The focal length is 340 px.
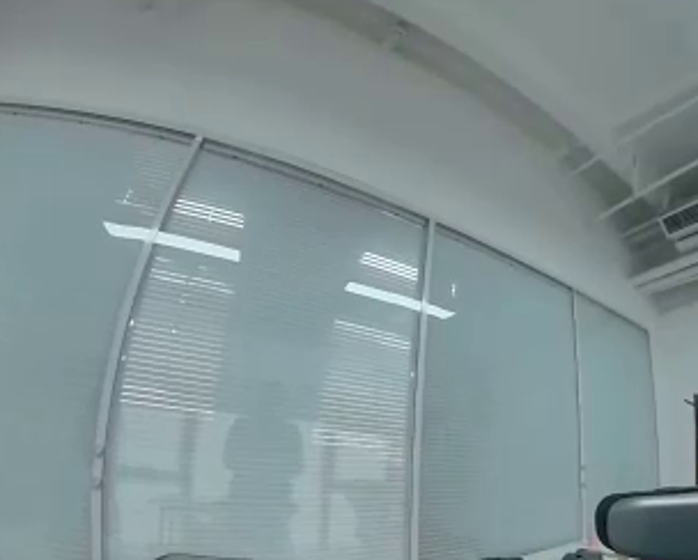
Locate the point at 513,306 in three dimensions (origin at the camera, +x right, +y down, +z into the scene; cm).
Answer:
(85.9, 11.1, 174.0)

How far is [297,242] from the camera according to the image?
59.65 inches

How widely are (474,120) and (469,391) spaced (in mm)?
1830

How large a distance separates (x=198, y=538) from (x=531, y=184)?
2.63 meters

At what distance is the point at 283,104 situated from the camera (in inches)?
69.70

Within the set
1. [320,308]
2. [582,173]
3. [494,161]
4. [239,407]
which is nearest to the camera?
[239,407]

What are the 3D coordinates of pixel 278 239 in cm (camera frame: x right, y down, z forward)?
(-27.4, -15.9, 149.5)

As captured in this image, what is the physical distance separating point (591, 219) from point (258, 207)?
2439 millimetres

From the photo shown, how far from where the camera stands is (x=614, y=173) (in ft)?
7.81

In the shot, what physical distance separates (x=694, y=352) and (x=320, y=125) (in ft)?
10.29

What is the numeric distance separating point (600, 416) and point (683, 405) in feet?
3.50

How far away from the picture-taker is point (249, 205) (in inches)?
60.01

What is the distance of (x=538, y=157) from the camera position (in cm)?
245.8

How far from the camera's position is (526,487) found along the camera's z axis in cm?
129.1

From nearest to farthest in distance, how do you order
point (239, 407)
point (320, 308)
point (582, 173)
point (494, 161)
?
point (239, 407) → point (320, 308) → point (494, 161) → point (582, 173)

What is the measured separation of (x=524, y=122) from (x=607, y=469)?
101.76 inches

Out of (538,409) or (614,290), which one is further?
(614,290)

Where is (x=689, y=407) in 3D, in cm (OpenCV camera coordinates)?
(259.9, 85.6, 169.2)

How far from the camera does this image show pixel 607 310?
6.773 ft

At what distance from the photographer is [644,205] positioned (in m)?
2.41

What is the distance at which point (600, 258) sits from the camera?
228.7 centimetres

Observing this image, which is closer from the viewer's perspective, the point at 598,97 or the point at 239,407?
the point at 239,407

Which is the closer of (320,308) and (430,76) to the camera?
(320,308)
